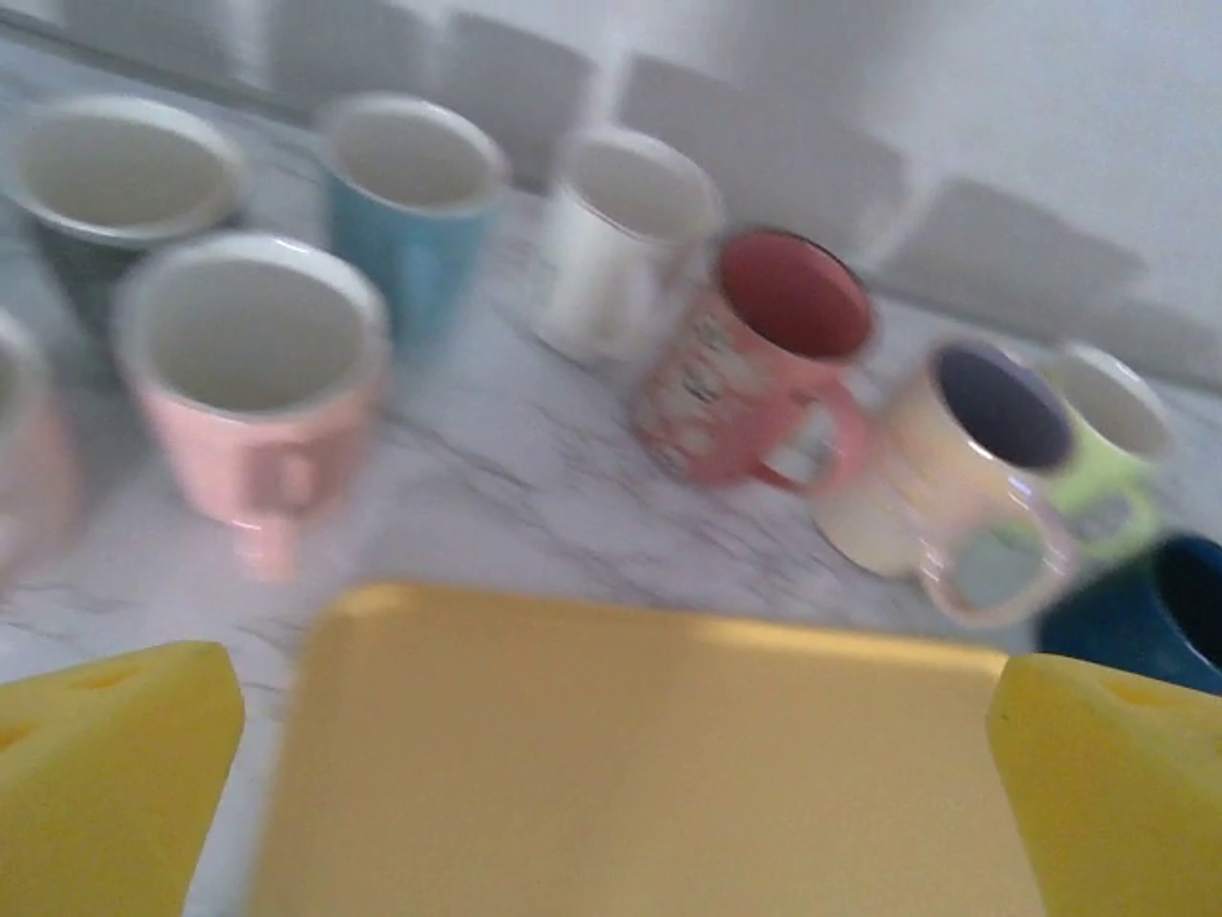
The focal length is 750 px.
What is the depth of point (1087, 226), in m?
0.568
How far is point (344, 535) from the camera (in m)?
0.340
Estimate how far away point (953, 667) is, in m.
0.403
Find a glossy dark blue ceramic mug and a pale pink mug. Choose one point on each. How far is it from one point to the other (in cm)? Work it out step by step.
Glossy dark blue ceramic mug: at (1148, 619), depth: about 36.9 cm
Pale pink mug: at (252, 339), depth: about 27.4 cm
Difference in the image plane: about 41.9 cm
Depth difference = 36.9 - 27.4 = 9.5 cm
Distance = sqrt(difference in the image plane^2 + depth difference^2) = sqrt(41.9^2 + 9.5^2) = 43.0 cm
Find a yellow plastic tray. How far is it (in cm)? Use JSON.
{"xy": [503, 755], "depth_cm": 30.7}
